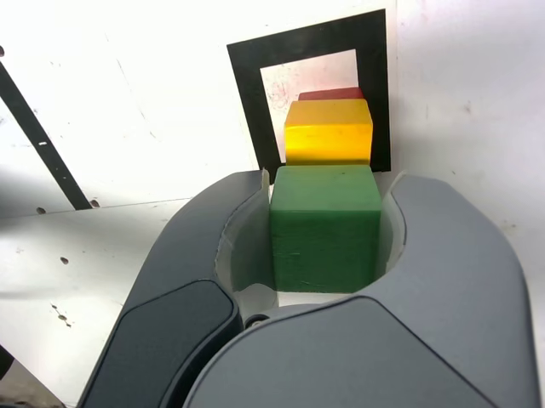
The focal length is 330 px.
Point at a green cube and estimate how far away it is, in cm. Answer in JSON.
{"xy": [324, 206], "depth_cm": 11.7}
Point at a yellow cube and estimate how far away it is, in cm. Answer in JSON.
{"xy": [326, 132], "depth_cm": 15.4}
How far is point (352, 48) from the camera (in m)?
0.20
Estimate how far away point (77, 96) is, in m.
0.25
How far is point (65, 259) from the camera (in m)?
0.36
